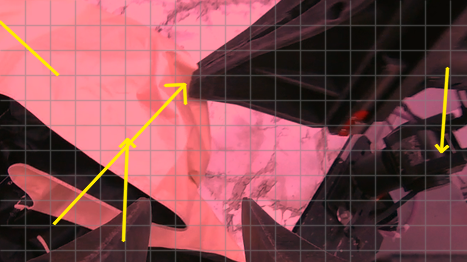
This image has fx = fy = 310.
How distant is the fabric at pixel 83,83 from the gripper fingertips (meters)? about 0.085 meters
